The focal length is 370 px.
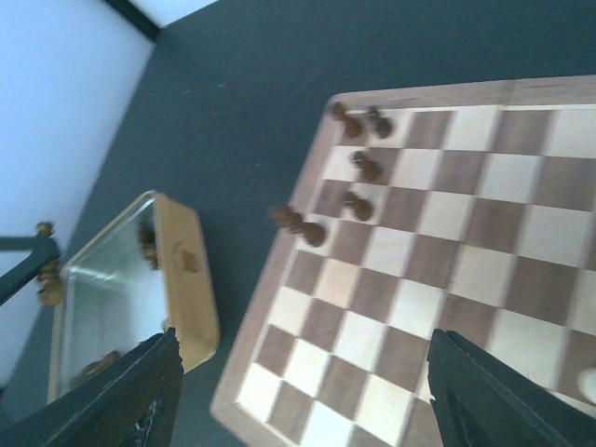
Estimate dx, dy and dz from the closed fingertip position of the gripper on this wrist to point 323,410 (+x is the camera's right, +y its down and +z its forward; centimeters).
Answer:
(1.6, 8.4, 13.4)

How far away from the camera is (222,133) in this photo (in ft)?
1.492

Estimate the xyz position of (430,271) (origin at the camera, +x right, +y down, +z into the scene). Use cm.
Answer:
(8.3, 2.9, 22.2)

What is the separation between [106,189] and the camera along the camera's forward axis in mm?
598

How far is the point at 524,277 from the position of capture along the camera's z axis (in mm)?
192

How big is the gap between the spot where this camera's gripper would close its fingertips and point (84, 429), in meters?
0.054

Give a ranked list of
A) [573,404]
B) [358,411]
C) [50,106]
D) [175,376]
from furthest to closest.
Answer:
[50,106], [358,411], [573,404], [175,376]

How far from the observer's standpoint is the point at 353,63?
14.30 inches

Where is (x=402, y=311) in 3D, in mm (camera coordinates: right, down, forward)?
(67, 53, 223)

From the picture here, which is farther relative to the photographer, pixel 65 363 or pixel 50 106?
pixel 50 106

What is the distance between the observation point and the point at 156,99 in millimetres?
608

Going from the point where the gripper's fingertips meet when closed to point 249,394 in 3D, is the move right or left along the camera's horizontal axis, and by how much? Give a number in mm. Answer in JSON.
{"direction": "left", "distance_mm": 36}

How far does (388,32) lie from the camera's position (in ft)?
1.151

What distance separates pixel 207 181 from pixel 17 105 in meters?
0.424

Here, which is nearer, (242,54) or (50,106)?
(242,54)

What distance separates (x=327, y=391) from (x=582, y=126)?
0.711ft

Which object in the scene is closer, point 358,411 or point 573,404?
point 573,404

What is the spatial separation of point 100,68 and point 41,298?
588 mm

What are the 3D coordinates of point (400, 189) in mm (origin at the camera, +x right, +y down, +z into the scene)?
(74, -24, 254)

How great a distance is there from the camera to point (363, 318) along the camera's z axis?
23.6 centimetres

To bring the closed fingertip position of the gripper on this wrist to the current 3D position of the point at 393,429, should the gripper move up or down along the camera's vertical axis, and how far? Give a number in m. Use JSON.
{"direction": "down", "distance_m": 0.082}

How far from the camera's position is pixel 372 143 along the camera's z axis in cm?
28.2

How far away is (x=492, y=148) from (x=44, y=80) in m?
0.722

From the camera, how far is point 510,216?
0.678 feet

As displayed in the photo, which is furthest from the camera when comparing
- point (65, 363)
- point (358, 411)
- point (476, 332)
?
point (65, 363)

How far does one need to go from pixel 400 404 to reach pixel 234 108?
38.1 centimetres

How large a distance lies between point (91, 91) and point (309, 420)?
0.717m
